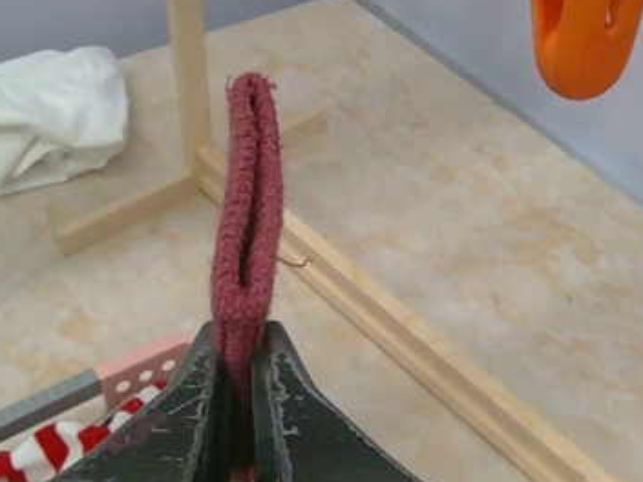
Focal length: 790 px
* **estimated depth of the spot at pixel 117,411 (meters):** 0.45
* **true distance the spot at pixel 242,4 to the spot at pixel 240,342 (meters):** 0.87
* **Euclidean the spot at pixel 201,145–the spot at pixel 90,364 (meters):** 0.21
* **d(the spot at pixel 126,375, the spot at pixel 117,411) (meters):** 0.02
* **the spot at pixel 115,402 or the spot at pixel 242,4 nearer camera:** spot at pixel 115,402
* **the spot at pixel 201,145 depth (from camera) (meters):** 0.65
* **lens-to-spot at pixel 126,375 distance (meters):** 0.45
